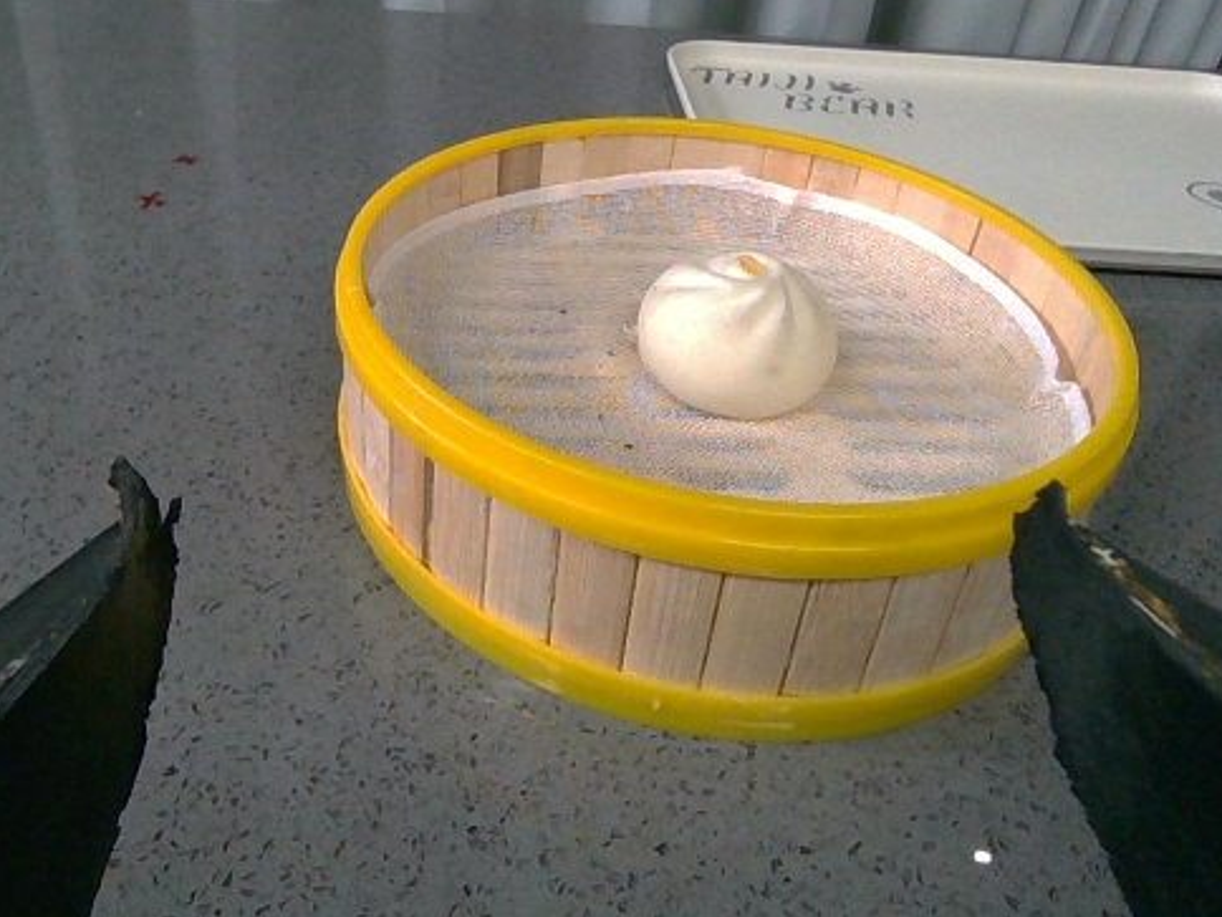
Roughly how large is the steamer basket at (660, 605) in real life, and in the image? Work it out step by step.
True size ≈ 17.4 cm
Edges: (344, 354), (1089, 503)
Size in pixels = √((1089 - 344)² + (503 - 354)²) = 760 px
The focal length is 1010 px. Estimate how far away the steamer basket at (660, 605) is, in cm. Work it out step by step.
Distance = focal length · true size / size in pixels = 1010 · 17.4 / 760 = 23.1 cm
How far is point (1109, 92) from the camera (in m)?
0.664
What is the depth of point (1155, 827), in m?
0.081
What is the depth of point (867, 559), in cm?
20.0
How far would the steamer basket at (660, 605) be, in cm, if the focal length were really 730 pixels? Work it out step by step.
Distance = focal length · true size / size in pixels = 730 · 17.4 / 760 = 16.7 cm
